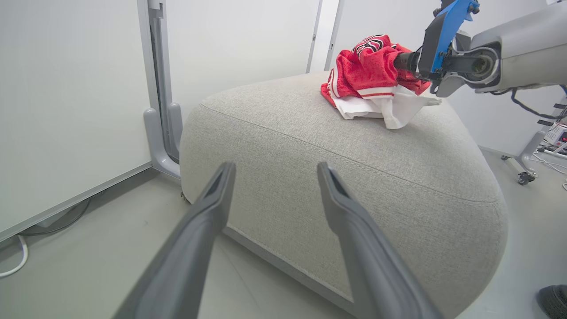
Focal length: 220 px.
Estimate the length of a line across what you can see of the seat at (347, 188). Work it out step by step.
True span ~ 51.6 cm
Edge pixels: (180, 148), (507, 227)
Apparent span = sqrt((507 - 180)**2 + (227 - 148)**2) = 336 px
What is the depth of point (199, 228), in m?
0.07
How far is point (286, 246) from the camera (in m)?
0.36
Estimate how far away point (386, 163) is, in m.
0.28
